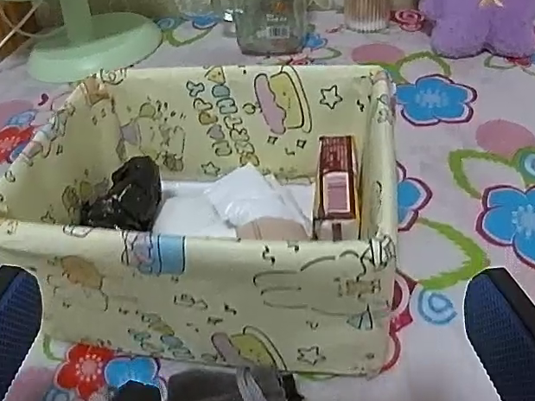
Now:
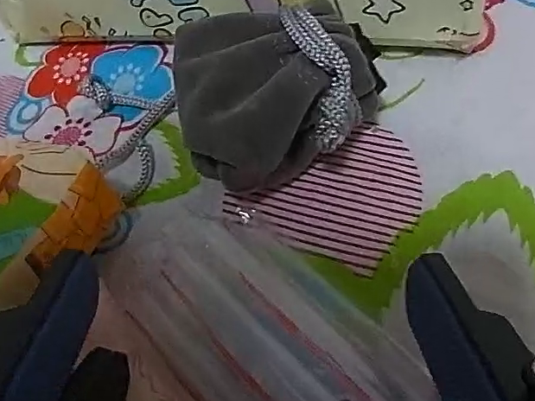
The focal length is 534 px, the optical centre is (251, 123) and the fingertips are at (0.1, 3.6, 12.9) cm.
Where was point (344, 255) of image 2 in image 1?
out of view
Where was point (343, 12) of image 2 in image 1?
[284, 360]
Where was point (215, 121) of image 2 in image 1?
out of view
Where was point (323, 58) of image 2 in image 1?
out of view
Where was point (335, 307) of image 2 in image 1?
out of view
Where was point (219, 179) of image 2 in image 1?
out of view
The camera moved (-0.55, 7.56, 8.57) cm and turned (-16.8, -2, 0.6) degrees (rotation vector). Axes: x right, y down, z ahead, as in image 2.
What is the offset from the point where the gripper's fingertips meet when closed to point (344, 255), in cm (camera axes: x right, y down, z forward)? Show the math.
Match in image 1: out of view, so can't triangulate
Depth: about 13.7 cm
Right of the camera: about 2.5 cm
Down from the camera: about 3.5 cm
From the fingertips = (right, down, depth) - fingertips = (2.5, 3.5, 13.7) - (0.1, 3.6, 12.9) = (2.4, -0.1, 0.8) cm
Between the fingers? maybe
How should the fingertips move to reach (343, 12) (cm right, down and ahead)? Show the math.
Match in image 1: (284, 360)
Lens distortion: too large to triangulate
Depth: about 17.3 cm
Right of the camera: about 3.1 cm
Down from the camera: about -3.7 cm
From the fingertips = (right, down, depth) - fingertips = (3.1, -3.7, 17.3) - (0.1, 3.6, 12.9) = (3.0, -7.3, 4.4) cm
Between the fingers? no
